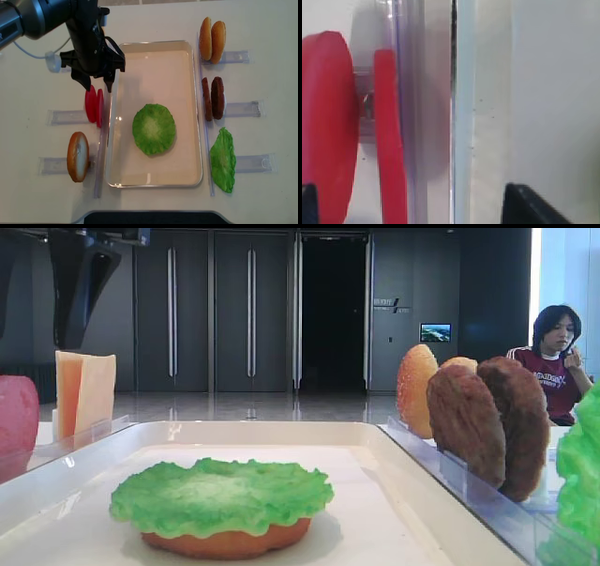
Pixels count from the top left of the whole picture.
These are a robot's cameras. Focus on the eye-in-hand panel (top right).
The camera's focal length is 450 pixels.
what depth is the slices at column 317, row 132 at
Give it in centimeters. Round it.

Approximately 15 cm.

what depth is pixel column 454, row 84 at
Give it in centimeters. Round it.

Approximately 22 cm.

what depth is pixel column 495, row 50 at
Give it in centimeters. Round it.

Approximately 21 cm.

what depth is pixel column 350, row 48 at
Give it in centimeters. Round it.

Approximately 21 cm.

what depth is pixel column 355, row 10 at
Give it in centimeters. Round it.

Approximately 21 cm.

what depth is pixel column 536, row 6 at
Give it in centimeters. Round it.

Approximately 20 cm.

